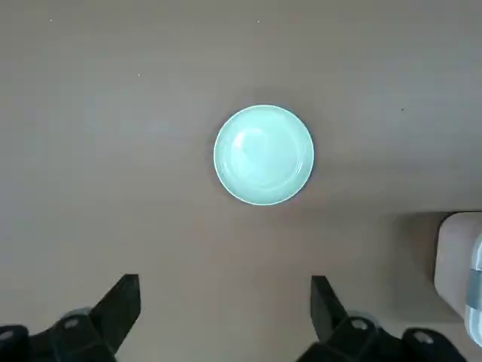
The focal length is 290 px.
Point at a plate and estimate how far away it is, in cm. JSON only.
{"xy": [263, 154], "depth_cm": 59.7}
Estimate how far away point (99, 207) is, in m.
0.630
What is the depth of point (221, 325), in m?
0.665
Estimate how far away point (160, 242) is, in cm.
63.9
